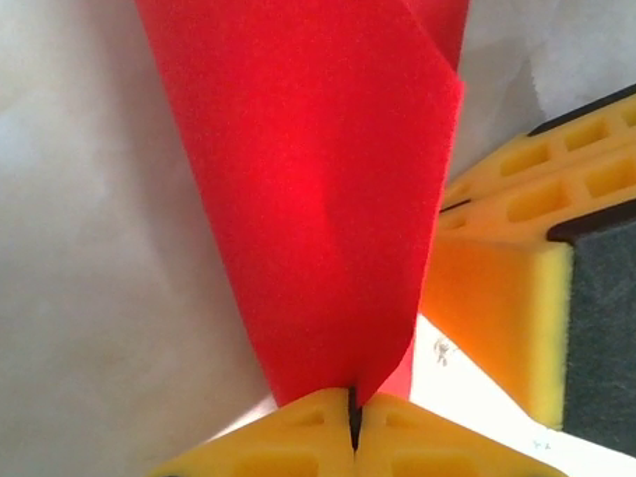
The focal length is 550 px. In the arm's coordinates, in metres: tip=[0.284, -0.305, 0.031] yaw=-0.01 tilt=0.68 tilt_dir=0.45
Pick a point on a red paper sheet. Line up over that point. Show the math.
Red paper sheet: at (302, 2)
Where the gripper would land: (305, 384)
Gap right in the image ≈ -0.011 m
Gap up in the image ≈ 0.066 m
Image right, in the arm's axes = (cos(yaw), sin(yaw)) = (cos(-0.01), sin(-0.01)) = (1.000, -0.010)
Image up, in the arm's axes = (-sin(yaw), cos(yaw)) = (0.010, 1.000)
Move = gap right * image right + gap up * image up = -0.011 * (1.000, -0.010) + 0.066 * (0.010, 1.000) = (-0.010, 0.066) m
Target = tip + move = (0.284, -0.305) + (-0.010, 0.066) = (0.274, -0.239) m
Distance to move = sqrt((-0.010)^2 + 0.066^2) = 0.067 m
Lined up before moving (within 0.02 m)? 0.067 >= 0.02, so no
